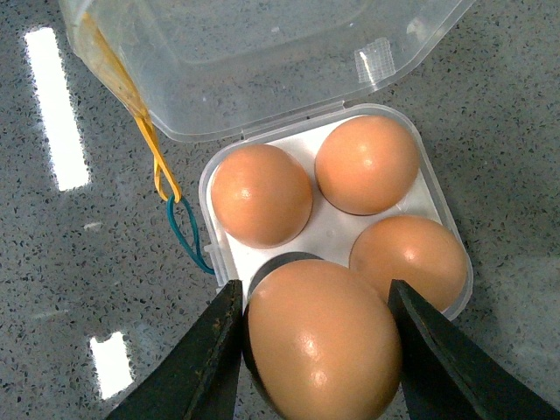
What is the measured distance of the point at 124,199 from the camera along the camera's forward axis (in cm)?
19.2

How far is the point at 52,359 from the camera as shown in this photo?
17.4 cm

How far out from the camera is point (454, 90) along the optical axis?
202mm

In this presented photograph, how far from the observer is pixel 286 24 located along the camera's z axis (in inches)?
8.54

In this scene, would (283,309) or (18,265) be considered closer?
(283,309)

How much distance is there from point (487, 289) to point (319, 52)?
16.3cm

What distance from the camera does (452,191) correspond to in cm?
18.9

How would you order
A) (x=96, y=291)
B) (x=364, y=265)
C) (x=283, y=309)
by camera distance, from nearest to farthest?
(x=283, y=309)
(x=364, y=265)
(x=96, y=291)

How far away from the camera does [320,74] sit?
0.680 feet

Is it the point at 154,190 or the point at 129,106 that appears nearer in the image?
the point at 129,106

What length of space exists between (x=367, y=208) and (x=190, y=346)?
0.302 feet

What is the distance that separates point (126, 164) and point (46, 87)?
0.245 feet

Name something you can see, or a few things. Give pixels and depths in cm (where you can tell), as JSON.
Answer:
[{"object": "yellow string", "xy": [144, 131]}, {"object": "smooth orange-brown oval egg", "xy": [321, 349], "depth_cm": 7.7}, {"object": "small clear plastic four-cup box", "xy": [436, 189]}, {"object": "blue string", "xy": [189, 235]}]

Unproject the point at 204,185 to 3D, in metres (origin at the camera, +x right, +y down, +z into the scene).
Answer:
(-0.035, -0.013, 0.161)

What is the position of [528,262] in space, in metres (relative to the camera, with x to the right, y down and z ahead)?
(0.128, 0.025, 0.179)

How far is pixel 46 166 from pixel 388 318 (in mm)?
203

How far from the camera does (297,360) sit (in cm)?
7.7

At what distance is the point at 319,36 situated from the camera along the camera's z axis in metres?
0.213
